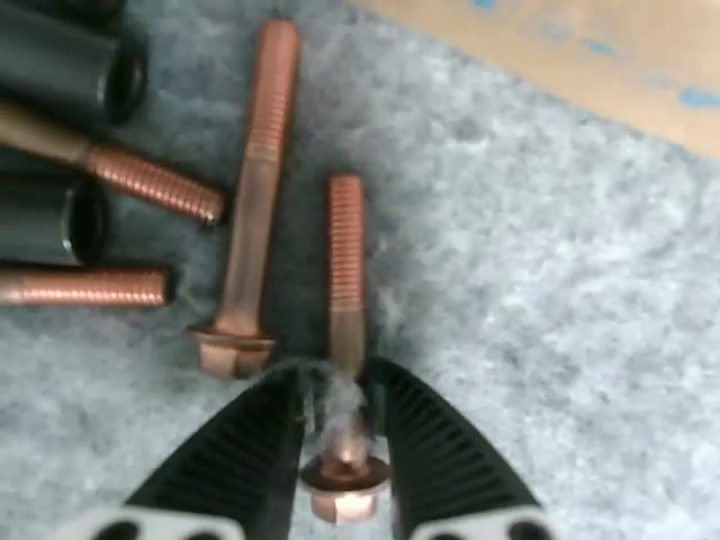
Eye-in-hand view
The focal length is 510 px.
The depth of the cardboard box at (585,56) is 10.0 cm.
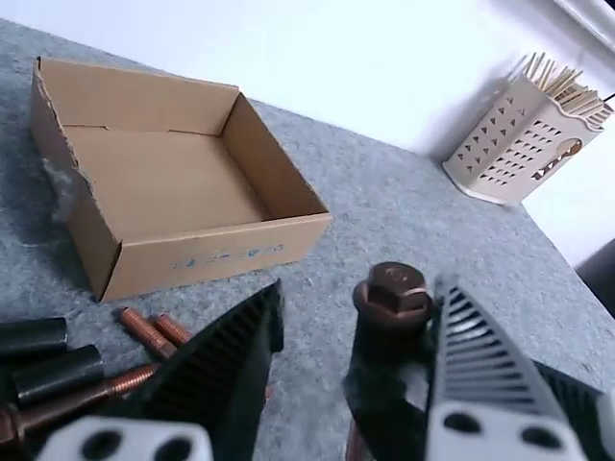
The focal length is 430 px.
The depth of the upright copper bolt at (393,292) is 11.4 cm.
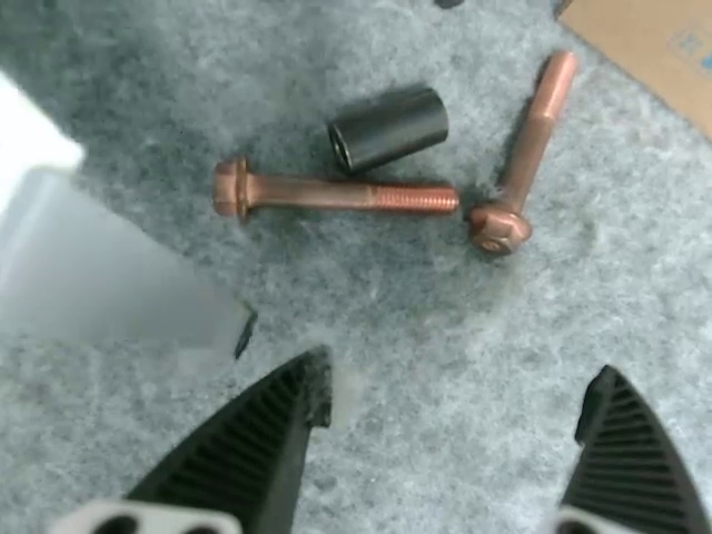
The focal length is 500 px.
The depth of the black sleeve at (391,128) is 15.1 cm.
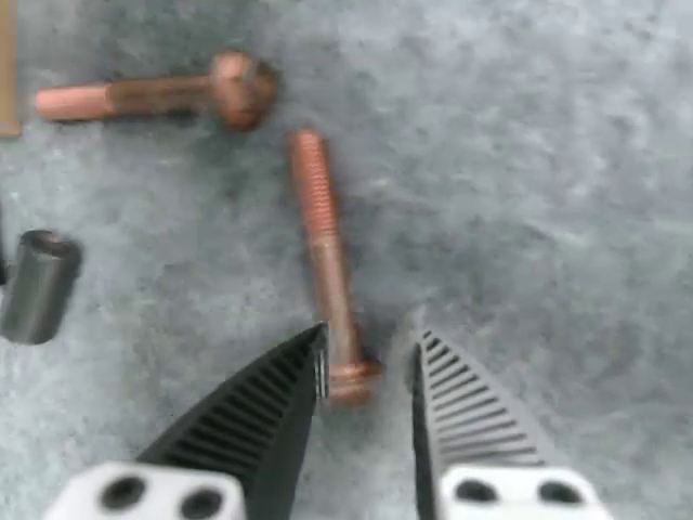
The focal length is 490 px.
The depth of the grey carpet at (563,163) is 12.0 cm.
